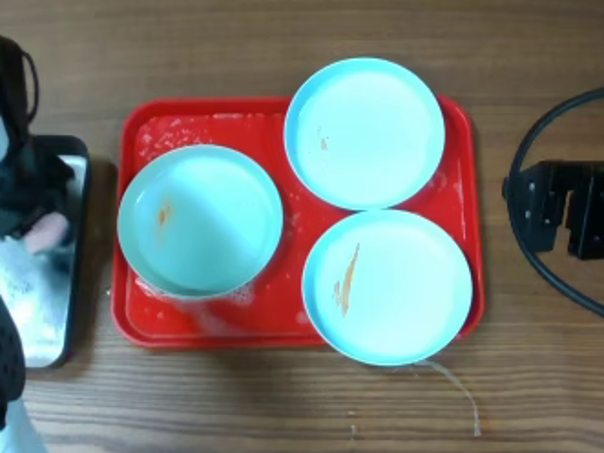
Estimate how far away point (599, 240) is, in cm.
59.4
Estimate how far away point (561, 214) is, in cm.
59.8
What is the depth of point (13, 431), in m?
0.56
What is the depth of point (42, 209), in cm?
83.3
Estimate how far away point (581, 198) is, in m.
0.59
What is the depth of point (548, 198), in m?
0.59
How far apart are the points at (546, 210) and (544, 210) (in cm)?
0.2
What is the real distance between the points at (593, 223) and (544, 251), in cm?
4.2
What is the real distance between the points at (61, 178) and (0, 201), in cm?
6.6
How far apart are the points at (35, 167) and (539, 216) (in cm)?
46.5
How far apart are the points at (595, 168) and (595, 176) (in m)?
0.008
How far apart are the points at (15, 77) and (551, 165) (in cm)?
48.5
